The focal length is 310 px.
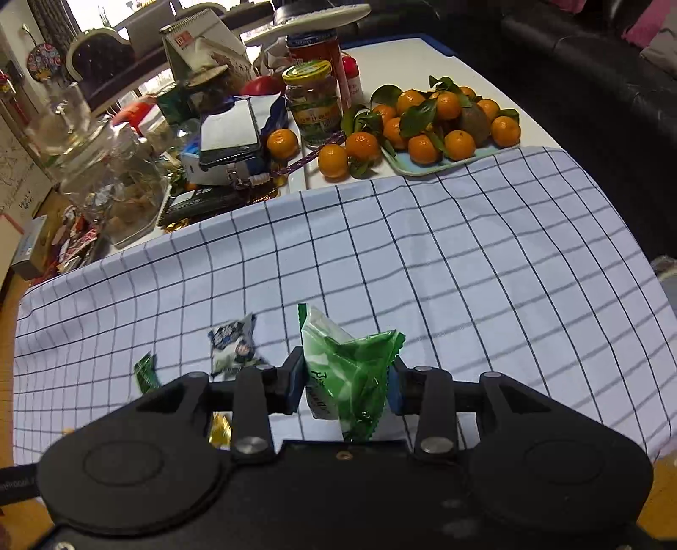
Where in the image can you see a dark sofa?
[592, 64]

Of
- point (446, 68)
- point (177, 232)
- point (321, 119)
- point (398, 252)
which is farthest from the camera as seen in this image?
point (446, 68)

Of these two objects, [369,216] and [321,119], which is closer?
[369,216]

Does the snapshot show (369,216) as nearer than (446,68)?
Yes

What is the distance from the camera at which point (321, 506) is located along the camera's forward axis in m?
0.042

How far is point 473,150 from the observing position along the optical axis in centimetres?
33.2

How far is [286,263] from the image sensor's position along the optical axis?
1.057 ft

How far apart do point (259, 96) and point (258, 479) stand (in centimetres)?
49.3

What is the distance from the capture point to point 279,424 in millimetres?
237

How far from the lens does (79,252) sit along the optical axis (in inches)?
14.45

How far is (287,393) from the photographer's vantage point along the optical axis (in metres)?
0.091

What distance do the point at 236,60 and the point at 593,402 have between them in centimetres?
73.5

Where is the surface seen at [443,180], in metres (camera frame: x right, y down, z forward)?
(0.112, -0.114, 0.343)

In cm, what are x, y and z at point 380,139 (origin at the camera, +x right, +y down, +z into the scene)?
(4.1, -17.2, 36.1)

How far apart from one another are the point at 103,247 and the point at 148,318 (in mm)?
226

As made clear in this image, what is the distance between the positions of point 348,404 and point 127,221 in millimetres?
444

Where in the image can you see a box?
(206, 173)

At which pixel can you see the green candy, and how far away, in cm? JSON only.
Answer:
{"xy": [146, 372], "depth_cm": 26.7}

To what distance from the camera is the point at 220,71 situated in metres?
0.403

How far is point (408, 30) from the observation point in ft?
2.213
